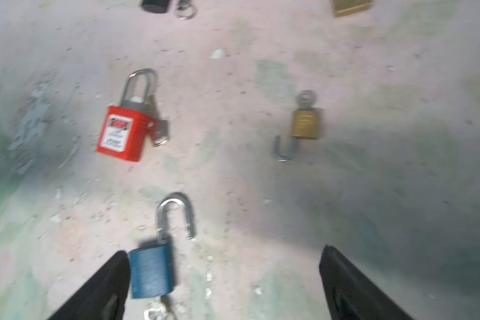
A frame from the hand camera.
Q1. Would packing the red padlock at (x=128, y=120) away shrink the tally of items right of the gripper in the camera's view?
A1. no

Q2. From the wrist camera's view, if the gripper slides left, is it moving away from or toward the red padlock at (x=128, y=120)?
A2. toward

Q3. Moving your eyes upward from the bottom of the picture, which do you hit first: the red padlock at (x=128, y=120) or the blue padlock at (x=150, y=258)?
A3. the blue padlock

